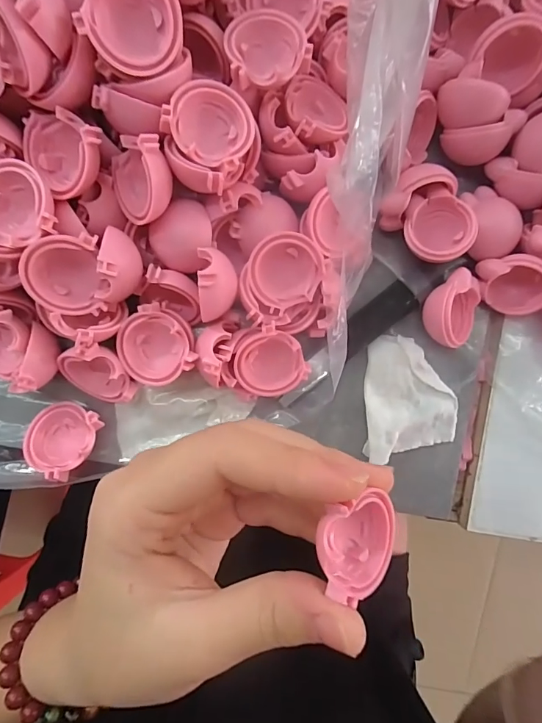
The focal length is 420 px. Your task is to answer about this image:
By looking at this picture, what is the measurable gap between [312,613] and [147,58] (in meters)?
0.178

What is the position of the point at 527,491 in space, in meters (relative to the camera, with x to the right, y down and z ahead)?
(0.127, 0.065, 0.209)

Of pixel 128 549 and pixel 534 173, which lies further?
pixel 534 173

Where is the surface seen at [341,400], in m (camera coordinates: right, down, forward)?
(0.034, 0.018, 0.202)

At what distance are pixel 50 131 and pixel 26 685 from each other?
215 millimetres

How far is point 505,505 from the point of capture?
0.685 feet

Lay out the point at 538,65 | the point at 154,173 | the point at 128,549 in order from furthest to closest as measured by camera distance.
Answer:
the point at 538,65 > the point at 154,173 > the point at 128,549

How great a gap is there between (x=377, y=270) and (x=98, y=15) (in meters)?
0.142

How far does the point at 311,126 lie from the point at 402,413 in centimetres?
12.9

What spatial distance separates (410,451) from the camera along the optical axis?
8.06 inches

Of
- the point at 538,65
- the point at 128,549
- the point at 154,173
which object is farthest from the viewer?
the point at 538,65

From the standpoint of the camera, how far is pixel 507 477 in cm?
20.8

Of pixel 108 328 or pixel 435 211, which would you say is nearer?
pixel 108 328

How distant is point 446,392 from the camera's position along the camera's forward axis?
0.661ft

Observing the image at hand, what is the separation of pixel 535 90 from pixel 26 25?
0.640 ft

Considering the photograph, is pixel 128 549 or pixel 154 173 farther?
pixel 154 173

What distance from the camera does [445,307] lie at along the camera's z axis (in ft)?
0.594

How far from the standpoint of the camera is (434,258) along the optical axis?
18.3 centimetres

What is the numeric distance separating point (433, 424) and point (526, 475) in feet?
0.179

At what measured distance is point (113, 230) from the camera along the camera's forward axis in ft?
0.516

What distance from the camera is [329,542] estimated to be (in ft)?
0.378

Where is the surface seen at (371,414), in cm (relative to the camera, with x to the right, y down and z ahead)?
(4.7, 2.5, 19.9)

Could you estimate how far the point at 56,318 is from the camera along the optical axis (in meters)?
0.159
